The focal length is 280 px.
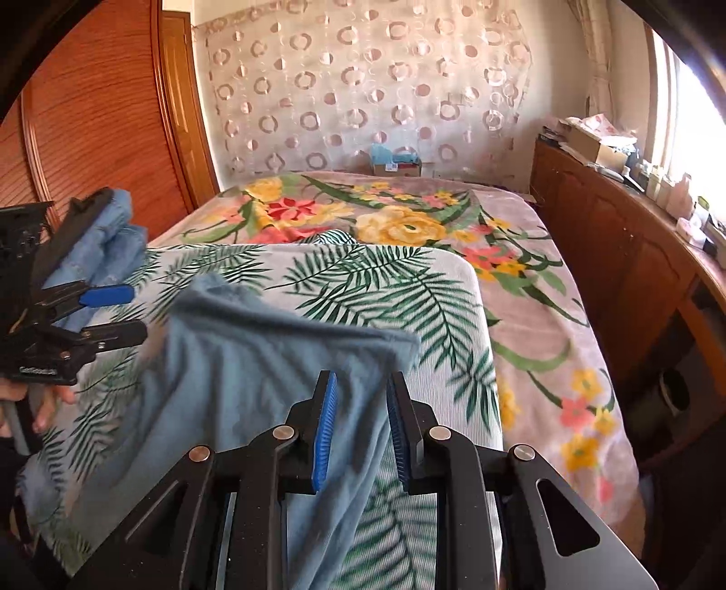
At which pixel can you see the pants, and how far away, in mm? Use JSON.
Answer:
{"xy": [254, 354], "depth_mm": 207}

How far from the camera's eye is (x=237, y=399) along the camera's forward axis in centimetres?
17.9

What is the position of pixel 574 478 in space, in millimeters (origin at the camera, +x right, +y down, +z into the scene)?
(346, 268, 301)

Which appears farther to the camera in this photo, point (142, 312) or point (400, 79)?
point (400, 79)

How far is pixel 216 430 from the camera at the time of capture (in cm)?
16.2

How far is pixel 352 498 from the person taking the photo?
5.32 inches

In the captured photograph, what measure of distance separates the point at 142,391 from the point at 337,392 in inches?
6.76

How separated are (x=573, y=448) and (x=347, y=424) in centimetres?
44.2

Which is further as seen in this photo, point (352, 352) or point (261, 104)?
point (261, 104)

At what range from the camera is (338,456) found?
15.0cm

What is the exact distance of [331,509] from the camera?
0.127m

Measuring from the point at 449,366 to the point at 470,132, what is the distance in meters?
1.780

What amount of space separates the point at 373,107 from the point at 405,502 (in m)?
1.913

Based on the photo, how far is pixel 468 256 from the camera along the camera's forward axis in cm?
74.4

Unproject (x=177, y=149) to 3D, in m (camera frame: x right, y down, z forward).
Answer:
(-0.820, -0.730, 0.916)

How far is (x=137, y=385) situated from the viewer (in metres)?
0.192

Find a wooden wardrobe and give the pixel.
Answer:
(100, 113)

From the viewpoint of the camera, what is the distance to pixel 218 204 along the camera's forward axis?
104.0 centimetres

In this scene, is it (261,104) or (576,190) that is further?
(261,104)
